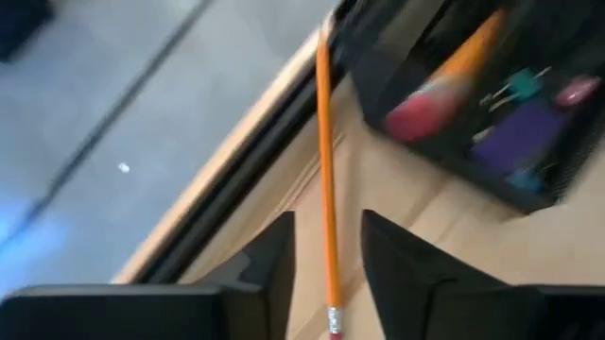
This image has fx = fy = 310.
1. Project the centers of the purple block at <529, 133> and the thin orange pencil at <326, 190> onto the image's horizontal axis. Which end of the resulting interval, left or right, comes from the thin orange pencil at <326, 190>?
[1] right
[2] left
[2] left
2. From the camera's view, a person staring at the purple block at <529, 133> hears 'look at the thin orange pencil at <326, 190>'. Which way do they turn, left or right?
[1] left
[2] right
[1] left
